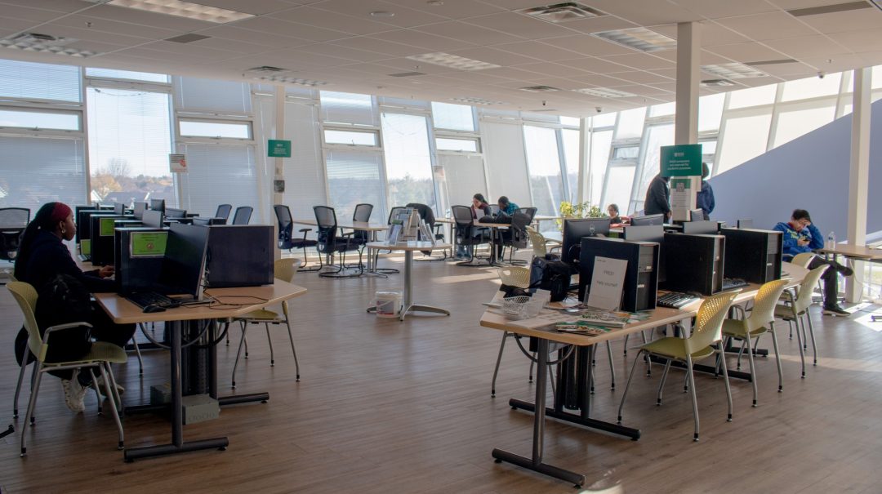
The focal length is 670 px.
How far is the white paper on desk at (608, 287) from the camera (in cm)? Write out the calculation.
Edge pixels: (610, 257), (602, 309)
Real size ≈ 30.5 cm
Size in the image = √((610 - 602)² + (309 - 257)²) = 53 px
Distance from the camera = focal length · real size / size in the image = 670 · 30.5 / 53 = 385.6 cm
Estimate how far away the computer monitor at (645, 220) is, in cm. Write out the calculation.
Edge pixels: (629, 221), (664, 219)
Real size ≈ 24.9 cm
Size in the image = √((664 - 629)² + (221 - 219)²) = 35 px
Distance from the camera = focal length · real size / size in the image = 670 · 24.9 / 35 = 476.7 cm
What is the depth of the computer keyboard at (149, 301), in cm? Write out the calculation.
Edge pixels: (131, 301), (179, 301)
Real size ≈ 26.0 cm
Size in the image = 179 - 131 = 48 px
Distance from the camera = focal length · real size / size in the image = 670 · 26.0 / 48 = 362.9 cm
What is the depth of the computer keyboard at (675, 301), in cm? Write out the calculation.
Edge pixels: (657, 297), (698, 299)
Real size ≈ 25.8 cm
Size in the image = √((698 - 657)² + (299 - 297)²) = 41 px
Distance from the camera = focal length · real size / size in the image = 670 · 25.8 / 41 = 421.6 cm
